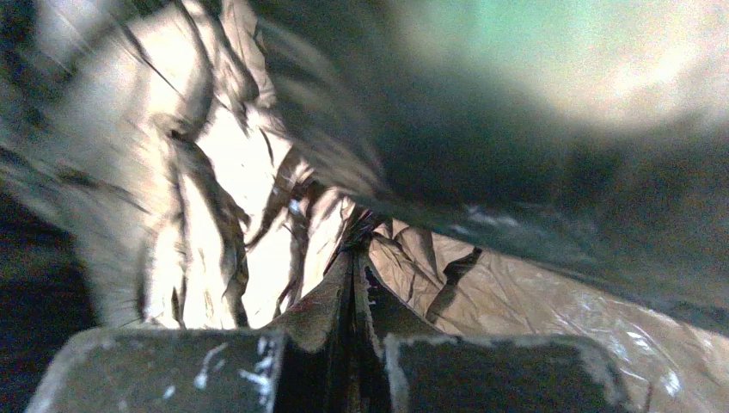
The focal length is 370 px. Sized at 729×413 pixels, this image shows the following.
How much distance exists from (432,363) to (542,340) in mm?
10

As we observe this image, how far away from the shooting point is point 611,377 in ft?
0.102

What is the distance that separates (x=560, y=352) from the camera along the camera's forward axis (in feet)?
0.107

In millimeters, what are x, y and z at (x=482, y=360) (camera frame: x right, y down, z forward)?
(10, 13, 32)

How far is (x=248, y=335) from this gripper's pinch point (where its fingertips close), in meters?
0.116

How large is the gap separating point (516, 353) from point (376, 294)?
69mm

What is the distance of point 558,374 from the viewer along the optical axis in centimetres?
3.1

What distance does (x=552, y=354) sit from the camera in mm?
32

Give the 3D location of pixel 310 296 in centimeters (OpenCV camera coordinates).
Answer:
(-1.4, 2.3, 9.9)

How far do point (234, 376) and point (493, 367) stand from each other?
0.022 metres

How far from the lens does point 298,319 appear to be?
0.081 metres

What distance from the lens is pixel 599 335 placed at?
0.171m

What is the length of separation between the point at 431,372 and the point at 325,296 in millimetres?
68

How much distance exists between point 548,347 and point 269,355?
0.98 inches

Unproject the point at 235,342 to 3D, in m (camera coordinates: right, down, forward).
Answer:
(-0.011, 0.012, 0.033)

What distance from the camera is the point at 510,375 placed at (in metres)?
0.031

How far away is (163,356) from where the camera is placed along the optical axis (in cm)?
3.2

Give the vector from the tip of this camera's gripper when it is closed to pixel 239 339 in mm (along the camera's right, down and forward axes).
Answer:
(-7, -9, -116)

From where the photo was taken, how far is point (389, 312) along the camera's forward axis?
0.286 feet
